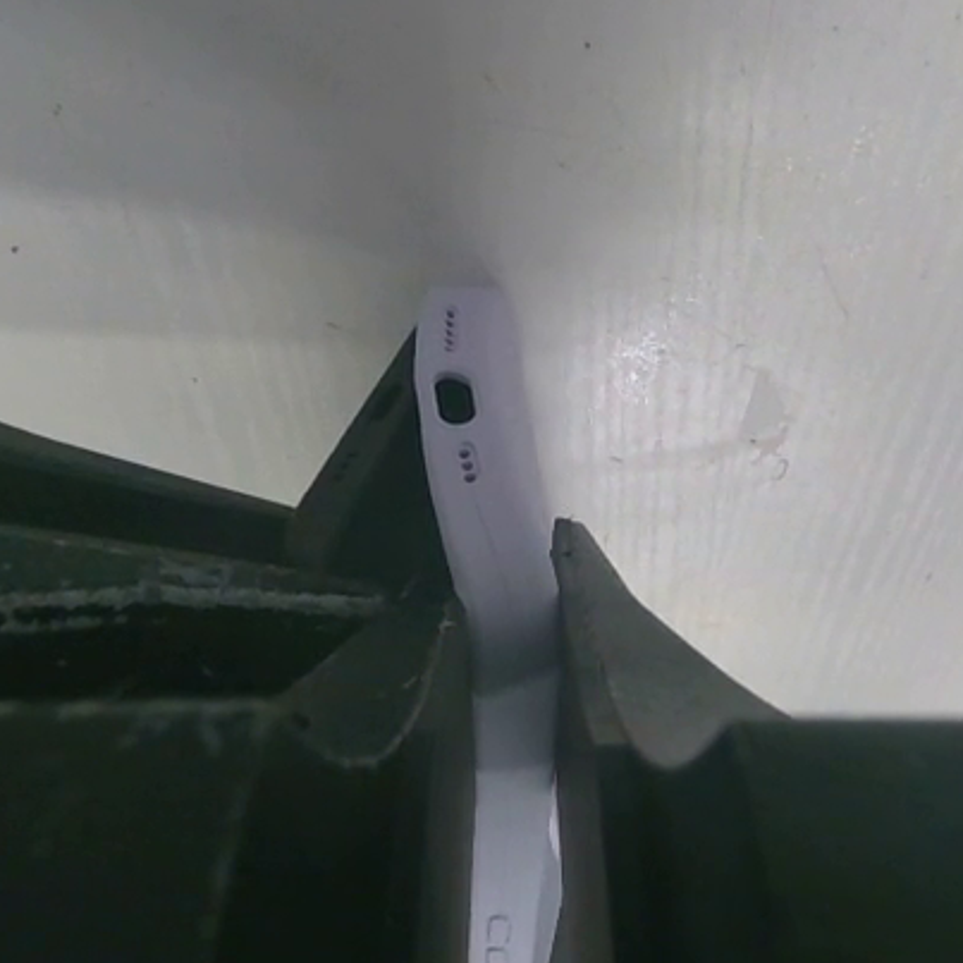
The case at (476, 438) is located 3.4 centimeters from the end effector's fingertips.
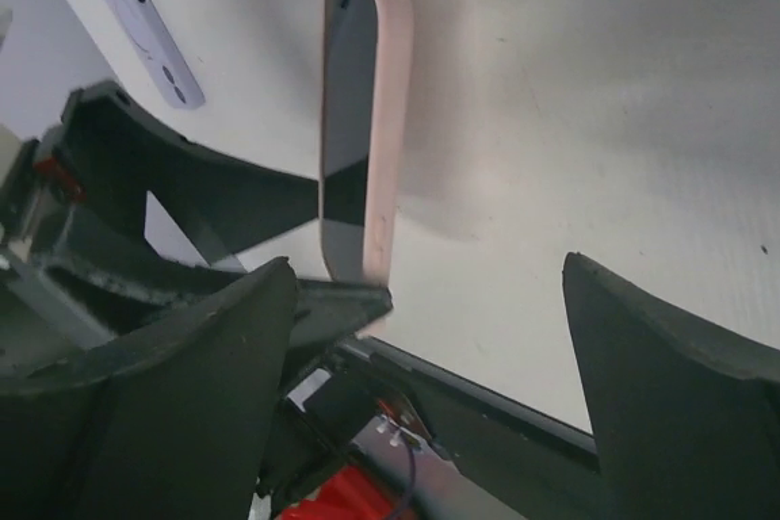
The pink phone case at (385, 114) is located 5.8 centimeters from the end effector's fingertips.
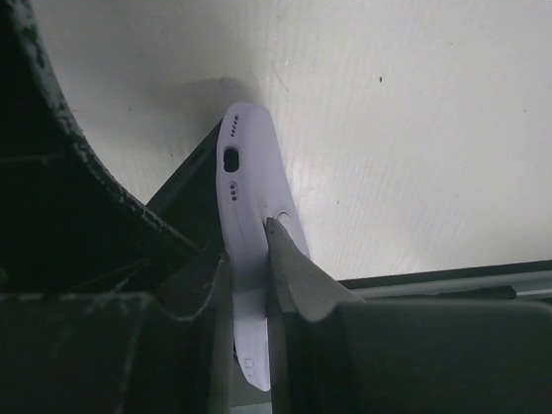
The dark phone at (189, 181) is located 3.0 centimeters from the end effector's fingertips.
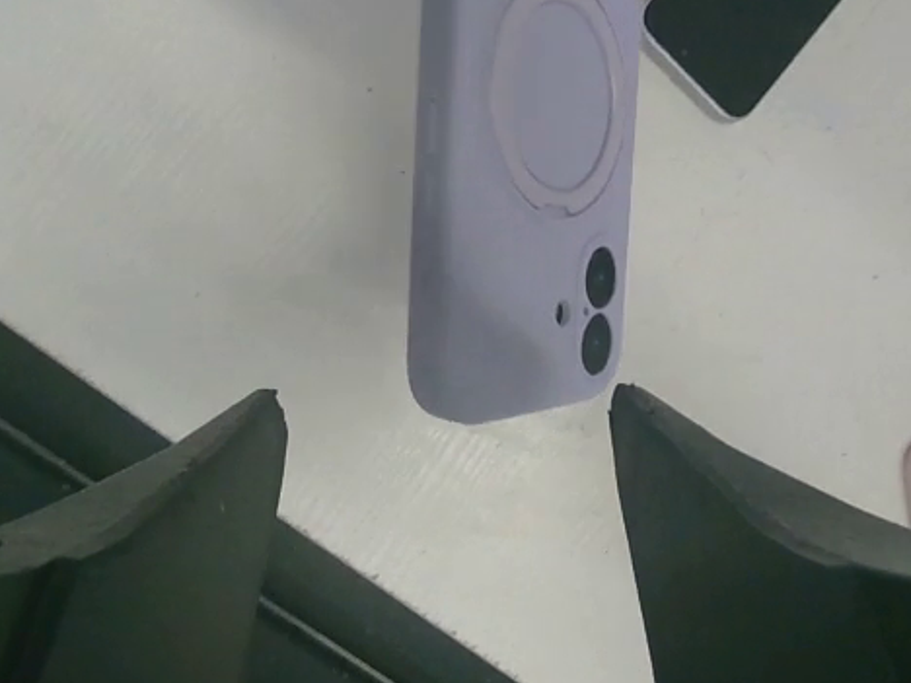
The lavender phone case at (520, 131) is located 6.6 centimeters from the end effector's fingertips.
